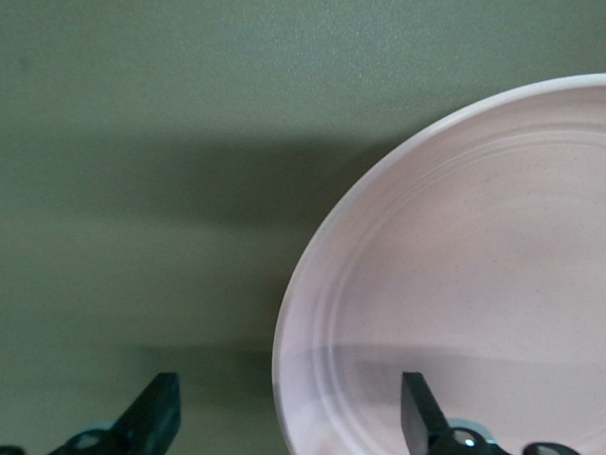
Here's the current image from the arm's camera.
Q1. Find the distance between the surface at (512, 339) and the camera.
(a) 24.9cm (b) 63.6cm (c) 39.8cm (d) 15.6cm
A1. d

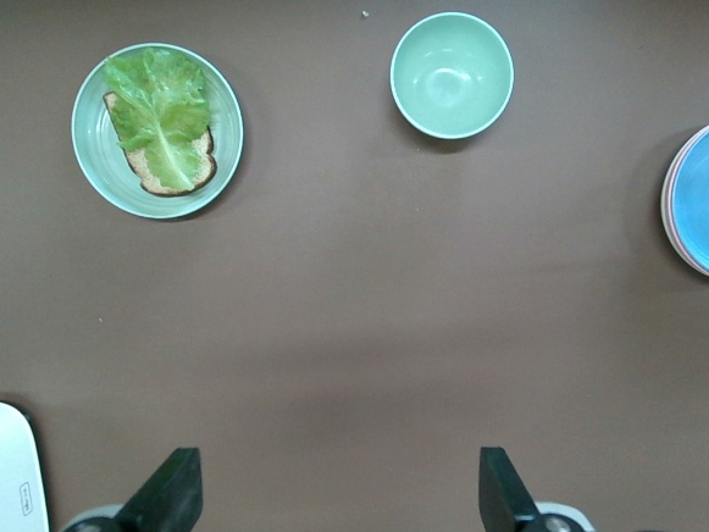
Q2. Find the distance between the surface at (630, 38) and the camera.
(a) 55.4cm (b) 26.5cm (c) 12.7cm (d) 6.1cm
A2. a

